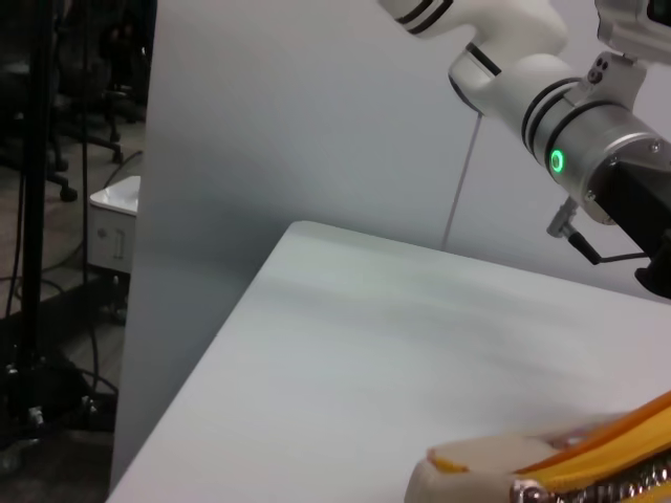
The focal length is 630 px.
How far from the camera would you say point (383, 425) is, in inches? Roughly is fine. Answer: 20 inches.
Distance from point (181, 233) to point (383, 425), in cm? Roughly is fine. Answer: 51 centimetres.
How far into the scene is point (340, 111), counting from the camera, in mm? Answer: 829 millimetres.
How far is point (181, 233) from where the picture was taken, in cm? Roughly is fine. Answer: 92 centimetres.
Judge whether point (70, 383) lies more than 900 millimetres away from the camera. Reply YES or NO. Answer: YES.
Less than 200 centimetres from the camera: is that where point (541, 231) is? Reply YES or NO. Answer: YES.
